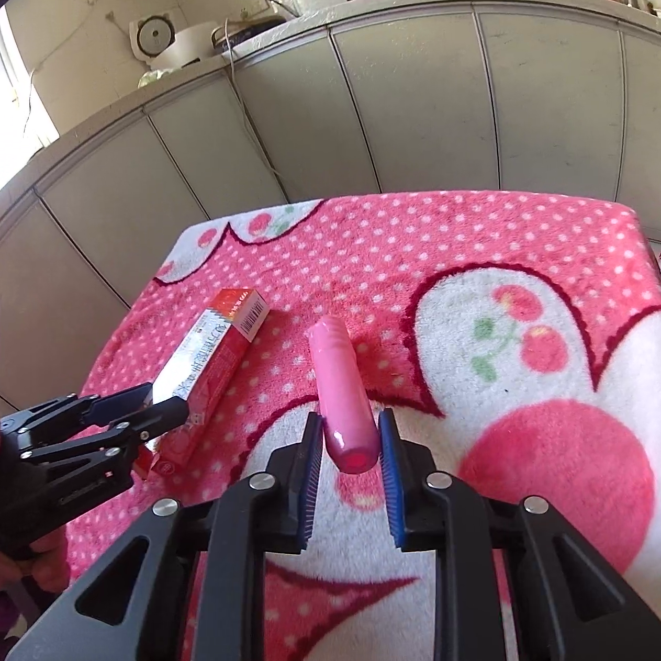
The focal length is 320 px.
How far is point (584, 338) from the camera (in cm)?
15.6
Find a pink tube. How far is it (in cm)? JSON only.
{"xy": [352, 437], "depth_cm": 11.6}
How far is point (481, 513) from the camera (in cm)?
6.4
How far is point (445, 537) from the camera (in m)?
0.065
